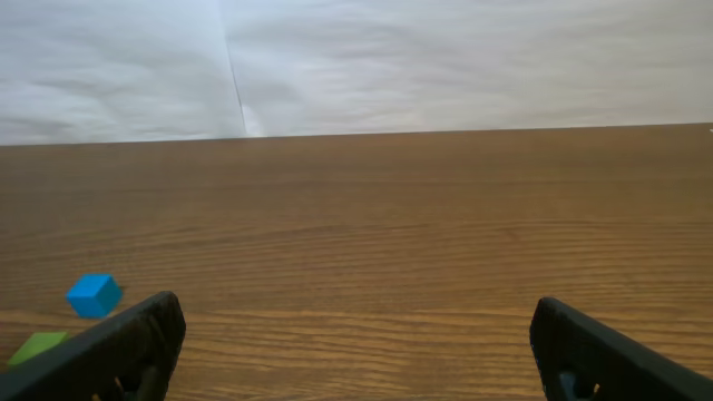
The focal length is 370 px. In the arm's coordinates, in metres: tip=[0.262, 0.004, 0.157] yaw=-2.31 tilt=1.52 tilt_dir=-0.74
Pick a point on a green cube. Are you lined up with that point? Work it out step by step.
Green cube: at (40, 341)
Where the gripper would land if it went straight down: below the picture
Gap right in the picture: about -0.242 m
Gap up in the picture: about 0.105 m
Picture right, in the arm's axes = (cos(yaw), sin(yaw)) = (cos(-2.31), sin(-2.31)) = (-0.674, -0.739)
Picture up, in the arm's axes = (-sin(yaw), cos(yaw)) = (0.739, -0.674)
Move = gap right * picture right + gap up * picture up = -0.242 * (-0.674, -0.739) + 0.105 * (0.739, -0.674) = (0.241, 0.108) m
New position = tip + move = (0.262, 0.004) + (0.241, 0.108) = (0.503, 0.112) m
Distance to move = sqrt(0.241^2 + 0.108^2) = 0.264 m
Lined up (within 0.02 m)? 0.264 >= 0.02, so no
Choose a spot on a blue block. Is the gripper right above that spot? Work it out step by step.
Blue block: at (95, 293)
Where the gripper would land if it went straight down: below the picture
Gap right in the picture: about -0.234 m
Gap up in the picture: about 0.154 m
Picture right, in the arm's axes = (cos(yaw), sin(yaw)) = (cos(-2.31), sin(-2.31)) = (-0.674, -0.739)
Picture up, in the arm's axes = (-sin(yaw), cos(yaw)) = (0.739, -0.674)
Move = gap right * picture right + gap up * picture up = -0.234 * (-0.674, -0.739) + 0.154 * (0.739, -0.674) = (0.272, 0.069) m
New position = tip + move = (0.262, 0.004) + (0.272, 0.069) = (0.534, 0.073) m
Distance to move = sqrt(0.272^2 + 0.069^2) = 0.281 m
Lined up (within 0.02 m)? 0.281 >= 0.02, so no
